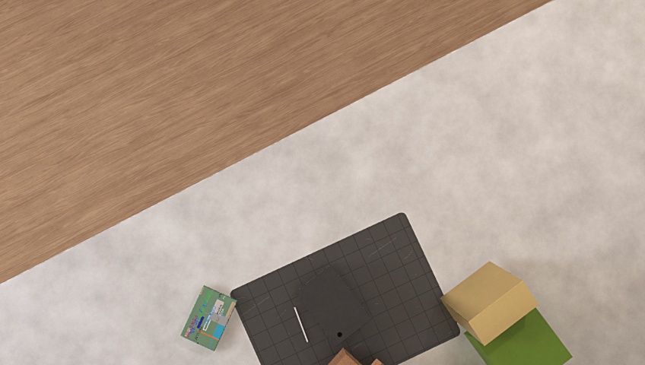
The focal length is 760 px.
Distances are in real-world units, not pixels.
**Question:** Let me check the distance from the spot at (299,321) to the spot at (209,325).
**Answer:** 13.6 cm

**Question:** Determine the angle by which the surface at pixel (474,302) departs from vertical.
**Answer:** 17°

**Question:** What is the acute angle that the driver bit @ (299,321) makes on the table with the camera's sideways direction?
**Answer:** 69°

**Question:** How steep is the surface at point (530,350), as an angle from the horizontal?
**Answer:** 0°

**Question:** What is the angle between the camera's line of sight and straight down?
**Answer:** 6°

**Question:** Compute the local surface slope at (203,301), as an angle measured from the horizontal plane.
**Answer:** 0°

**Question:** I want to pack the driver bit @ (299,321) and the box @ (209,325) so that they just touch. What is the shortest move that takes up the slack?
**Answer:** 8.6 cm

